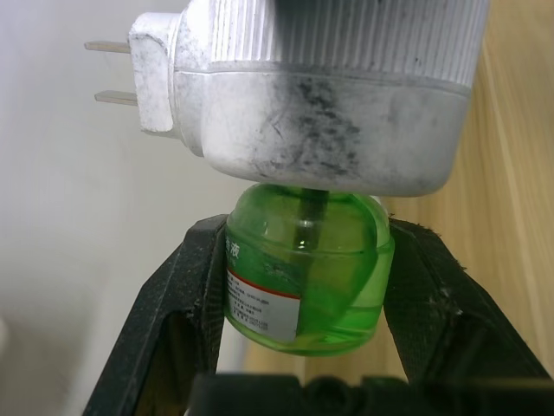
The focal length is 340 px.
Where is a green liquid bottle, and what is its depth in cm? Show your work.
Position in the image: (303, 278)
Endpoints: (227, 262), (387, 281)
Apparent span = √((387 - 227)² + (281 - 262)²) = 161 px
Real span ≈ 3.6 cm
Distance = focal length × real span / apparent span = 340 × 3.6 / 161 = 7.6 cm
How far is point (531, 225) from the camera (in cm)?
18.2
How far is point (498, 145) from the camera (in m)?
0.20
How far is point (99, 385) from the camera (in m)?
0.05
